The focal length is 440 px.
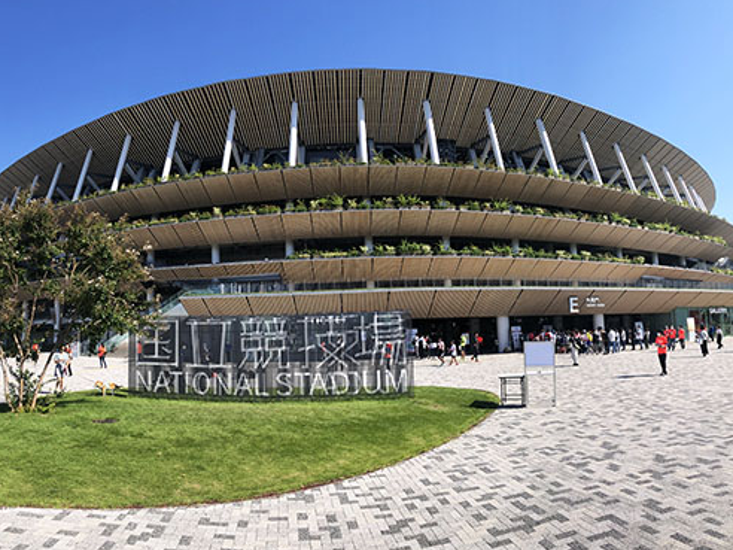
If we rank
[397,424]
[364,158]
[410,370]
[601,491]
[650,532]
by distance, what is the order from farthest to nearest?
[364,158] → [410,370] → [397,424] → [601,491] → [650,532]

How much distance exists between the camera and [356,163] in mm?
30389

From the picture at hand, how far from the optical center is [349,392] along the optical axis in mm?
14172

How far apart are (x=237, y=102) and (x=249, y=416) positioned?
3057 cm

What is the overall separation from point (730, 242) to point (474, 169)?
1761 inches

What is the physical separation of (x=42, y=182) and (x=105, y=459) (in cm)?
4789

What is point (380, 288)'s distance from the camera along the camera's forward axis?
29.9 m

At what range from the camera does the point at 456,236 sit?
34211mm

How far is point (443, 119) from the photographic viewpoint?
3757cm

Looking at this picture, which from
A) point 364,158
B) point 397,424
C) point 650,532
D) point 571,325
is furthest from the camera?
point 571,325

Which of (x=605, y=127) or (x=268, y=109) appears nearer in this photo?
(x=268, y=109)

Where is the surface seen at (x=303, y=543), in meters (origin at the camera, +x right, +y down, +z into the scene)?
(-0.72, 3.00, 4.82)

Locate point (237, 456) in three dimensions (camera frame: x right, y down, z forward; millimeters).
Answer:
(-2365, 3323, 7804)

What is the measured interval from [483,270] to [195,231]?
2102 centimetres

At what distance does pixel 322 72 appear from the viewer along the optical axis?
3332 cm

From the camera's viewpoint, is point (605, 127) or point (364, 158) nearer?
point (364, 158)

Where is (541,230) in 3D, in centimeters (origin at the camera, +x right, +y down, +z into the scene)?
(1331, -342, 3441)

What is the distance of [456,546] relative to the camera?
471 cm

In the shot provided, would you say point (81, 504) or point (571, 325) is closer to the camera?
point (81, 504)

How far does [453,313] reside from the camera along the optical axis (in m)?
32.5

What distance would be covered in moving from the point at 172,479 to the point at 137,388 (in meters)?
9.39

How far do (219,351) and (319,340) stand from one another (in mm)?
3322

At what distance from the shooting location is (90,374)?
2082 centimetres
